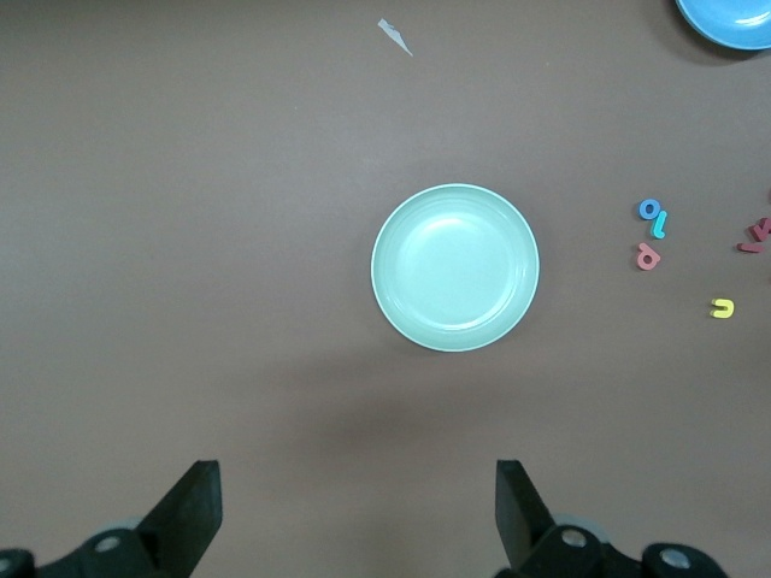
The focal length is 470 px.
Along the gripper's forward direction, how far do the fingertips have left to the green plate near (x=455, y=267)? Roughly 16.0 inches
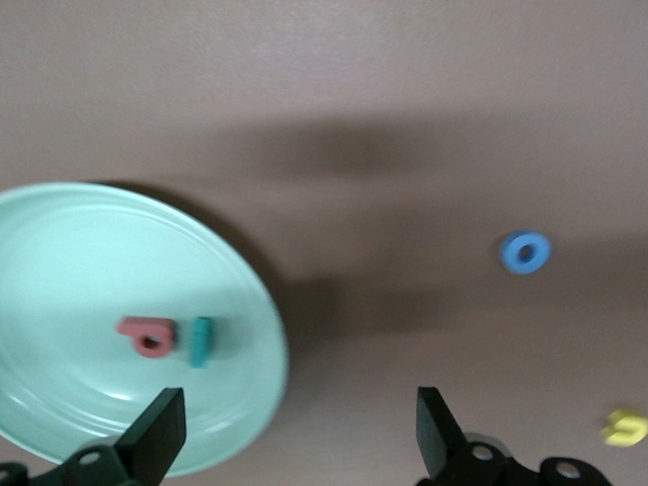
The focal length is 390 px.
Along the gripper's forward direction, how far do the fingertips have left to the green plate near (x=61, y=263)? Roughly 2.4 inches
